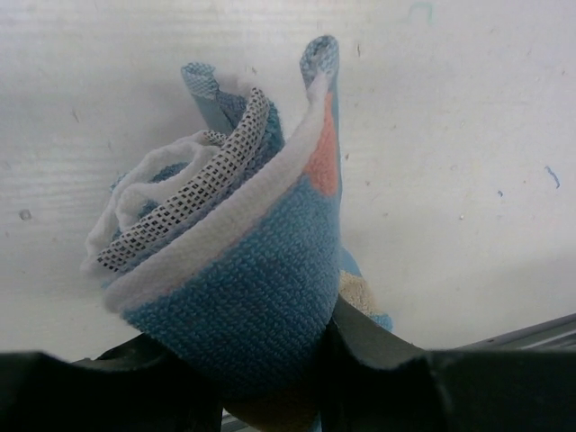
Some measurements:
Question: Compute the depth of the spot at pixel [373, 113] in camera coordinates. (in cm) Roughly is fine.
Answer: Approx. 18 centimeters.

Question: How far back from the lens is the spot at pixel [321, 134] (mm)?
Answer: Approx. 82 millimeters.

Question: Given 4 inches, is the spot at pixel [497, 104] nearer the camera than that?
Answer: No.

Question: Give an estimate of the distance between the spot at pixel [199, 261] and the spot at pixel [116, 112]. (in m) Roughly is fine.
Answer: Approx. 0.10 meters.

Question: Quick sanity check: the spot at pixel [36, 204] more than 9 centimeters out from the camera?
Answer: Yes.

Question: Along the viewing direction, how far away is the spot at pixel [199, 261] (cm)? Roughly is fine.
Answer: Approx. 7 centimeters.

